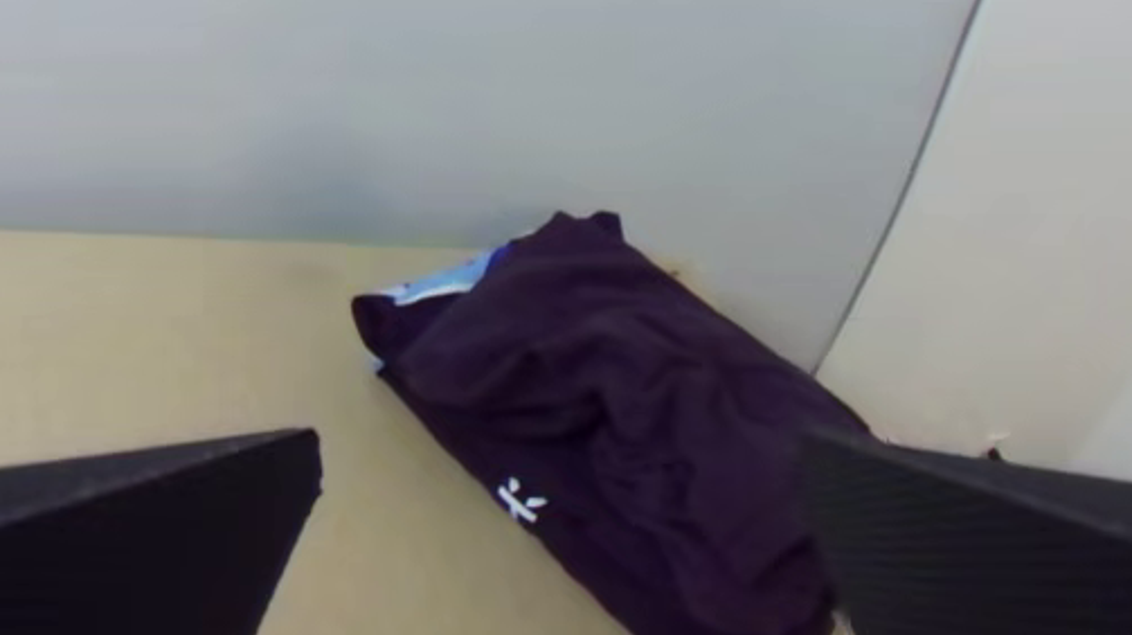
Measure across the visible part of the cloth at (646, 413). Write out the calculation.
True span ~ 15.7 cm
Opposite edges: (532, 532), (732, 325)
Span in pixels = sqrt((732 - 532)**2 + (532 - 325)**2) = 288 px
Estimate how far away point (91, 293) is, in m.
0.459
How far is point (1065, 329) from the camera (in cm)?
71.3
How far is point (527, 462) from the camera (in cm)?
38.6
